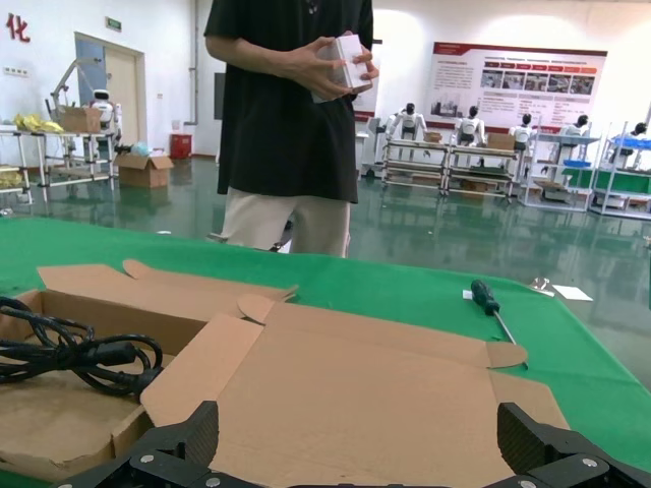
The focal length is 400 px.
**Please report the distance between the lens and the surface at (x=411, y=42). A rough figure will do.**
6074mm

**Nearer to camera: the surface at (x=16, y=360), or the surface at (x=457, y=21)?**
the surface at (x=16, y=360)

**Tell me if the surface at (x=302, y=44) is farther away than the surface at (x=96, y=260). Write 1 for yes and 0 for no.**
1

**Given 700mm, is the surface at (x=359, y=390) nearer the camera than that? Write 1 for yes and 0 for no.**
1

